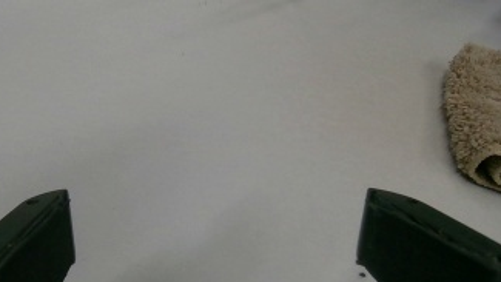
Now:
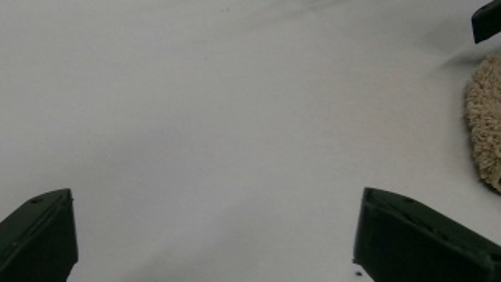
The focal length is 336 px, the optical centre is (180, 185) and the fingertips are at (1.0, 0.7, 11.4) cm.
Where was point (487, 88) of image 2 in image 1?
[464, 77]
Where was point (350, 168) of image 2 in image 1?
[332, 163]
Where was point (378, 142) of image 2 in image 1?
[358, 135]
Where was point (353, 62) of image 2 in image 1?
[333, 54]
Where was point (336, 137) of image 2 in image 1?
[318, 132]
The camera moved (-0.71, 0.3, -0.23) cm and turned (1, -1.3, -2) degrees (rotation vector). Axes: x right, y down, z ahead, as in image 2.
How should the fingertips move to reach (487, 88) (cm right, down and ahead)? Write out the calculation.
Same point in image 1: (464, 77)
Lens distortion: small
With the camera's turn undone = (464, 77) rotated by (-1, 1.3, 2) degrees = (479, 92)
Shift in x = 479 - 487 = -8 px, too small to triangulate
Depth by eye ~ 22.6 cm
Right of the camera ~ 20.9 cm
Down from the camera ~ -6.6 cm
From the fingertips = (right, down, depth) - fingertips = (20.9, -6.6, 22.6) - (1.0, 0.7, 11.4) = (19.9, -7.3, 11.2) cm
Would closing now pinch that exact spot? no
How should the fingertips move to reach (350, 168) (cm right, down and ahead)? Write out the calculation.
Same point in image 1: (332, 163)
Lens distortion: small, but the shift is too small to rely on once the turn is undone
Depth by eye ~ 18.7 cm
Right of the camera = (x - centre x) * depth / focal length = (350 - 180) * 18.7 / 336 = 9.5 cm
Down from the camera = (y - centre y) * depth / focal length = (168 - 185) * 18.7 / 336 = -0.9 cm
From the fingertips = (right, down, depth) - fingertips = (9.5, -0.9, 18.7) - (1.0, 0.7, 11.4) = (8.5, -1.6, 7.3) cm
Would closing now pinch that exact spot? no
